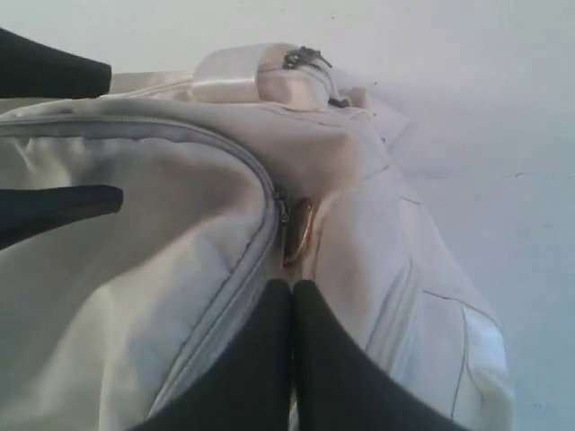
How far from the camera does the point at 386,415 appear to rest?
2.41 inches

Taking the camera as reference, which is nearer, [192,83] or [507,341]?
[192,83]

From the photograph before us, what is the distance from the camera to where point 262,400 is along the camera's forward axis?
6.6 centimetres

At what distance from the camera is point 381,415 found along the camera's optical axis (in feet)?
0.201

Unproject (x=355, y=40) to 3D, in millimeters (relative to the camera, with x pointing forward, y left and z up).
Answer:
(358, -55, 126)

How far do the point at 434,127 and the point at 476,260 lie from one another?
0.097 meters

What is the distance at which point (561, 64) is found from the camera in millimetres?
297

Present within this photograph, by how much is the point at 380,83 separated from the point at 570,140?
133 millimetres

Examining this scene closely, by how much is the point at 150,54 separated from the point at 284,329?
0.410 metres

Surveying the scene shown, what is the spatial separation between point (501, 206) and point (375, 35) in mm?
164

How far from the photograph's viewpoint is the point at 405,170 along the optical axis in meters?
0.318

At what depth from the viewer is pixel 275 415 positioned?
6.1 centimetres

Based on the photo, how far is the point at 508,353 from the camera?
26.7 cm

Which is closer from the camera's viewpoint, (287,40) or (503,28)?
(503,28)

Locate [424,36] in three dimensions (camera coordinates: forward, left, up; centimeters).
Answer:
(33.7, -10.4, 12.2)

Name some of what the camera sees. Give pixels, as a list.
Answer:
- brass ring (299, 230)

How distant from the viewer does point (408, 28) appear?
0.344 metres

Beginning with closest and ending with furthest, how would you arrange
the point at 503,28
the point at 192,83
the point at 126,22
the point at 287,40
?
the point at 192,83 → the point at 503,28 → the point at 287,40 → the point at 126,22
